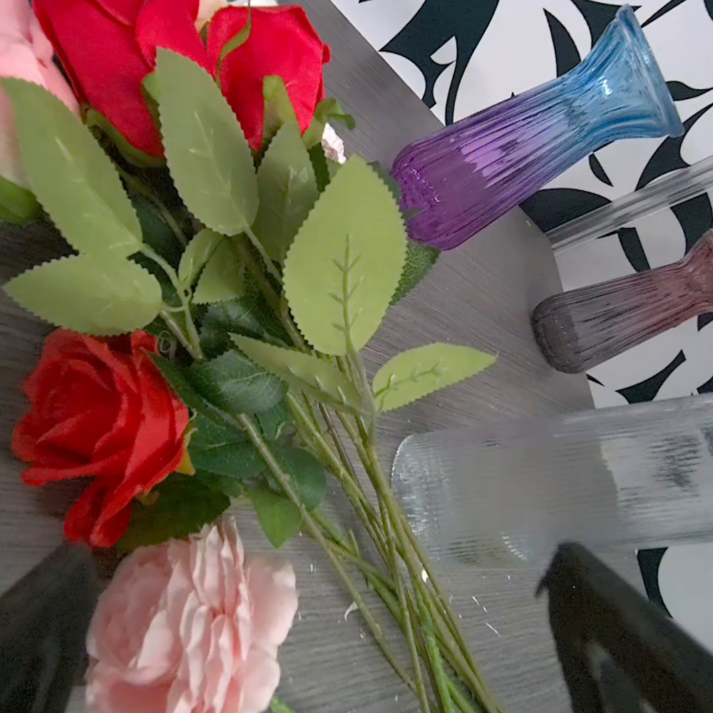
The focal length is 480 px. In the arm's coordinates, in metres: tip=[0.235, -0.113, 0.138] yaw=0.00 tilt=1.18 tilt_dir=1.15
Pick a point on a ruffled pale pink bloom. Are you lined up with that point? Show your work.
Ruffled pale pink bloom: at (190, 632)
Going straight down, the gripper lands at: (56, 594)
Error right in the image ≈ 0.023 m
Error up in the image ≈ -0.011 m
Image right, in the arm's axes = (cos(yaw), sin(yaw)) = (cos(0.00), sin(0.00)) = (1.000, 0.000)
Image up, in the arm's axes = (-sin(yaw), cos(yaw)) = (0.000, 1.000)
Move = error right * image right + error up * image up = 0.023 * (1.000, 0.000) + (-0.011) * (0.000, 1.000) = (0.023, -0.011) m
Goal = tip + move = (0.235, -0.113) + (0.023, -0.011) = (0.258, -0.124) m
Length of the move = sqrt(0.023^2 + (-0.011)^2) = 0.025 m
Lined up (within 0.02 m)? 0.025 >= 0.02, so no
